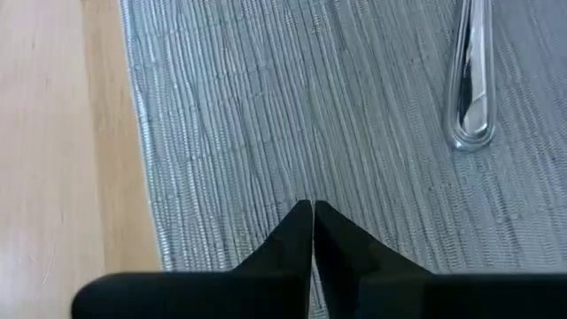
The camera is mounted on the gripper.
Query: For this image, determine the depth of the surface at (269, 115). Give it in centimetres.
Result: About 12.0 cm.
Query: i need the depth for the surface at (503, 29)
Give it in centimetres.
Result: About 13.1 cm.
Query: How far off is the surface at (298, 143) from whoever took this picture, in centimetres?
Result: About 11.9 cm.
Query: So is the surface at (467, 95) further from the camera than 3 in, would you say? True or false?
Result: True.
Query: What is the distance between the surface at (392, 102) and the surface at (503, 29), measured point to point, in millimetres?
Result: About 65 mm.
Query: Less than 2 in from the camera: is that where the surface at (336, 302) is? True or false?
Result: False.
